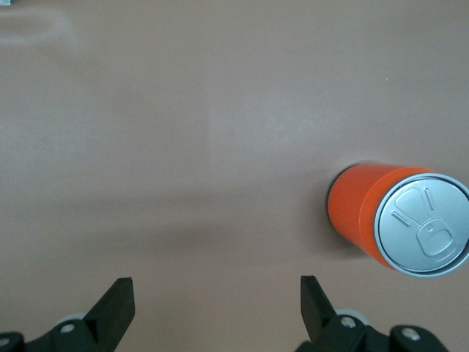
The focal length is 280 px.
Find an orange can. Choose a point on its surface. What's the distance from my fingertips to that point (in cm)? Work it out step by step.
Where the fingertips would meet: at (217, 280), depth: about 16.4 cm
Orange can: at (404, 214), depth: about 43.5 cm
Forward = object depth - fingertip depth = 43.5 - 16.4 = 27.1 cm
Right of the fingertips: about 27.1 cm
Down from the fingertips: about -0.2 cm
Straight-line distance = sqrt(forward^2 + right^2 + down^2) = sqrt(27.1^2 + 27.1^2 + (-0.2)^2) = 38.3 cm
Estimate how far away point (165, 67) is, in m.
0.610
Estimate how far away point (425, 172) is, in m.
0.433
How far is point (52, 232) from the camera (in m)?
0.648
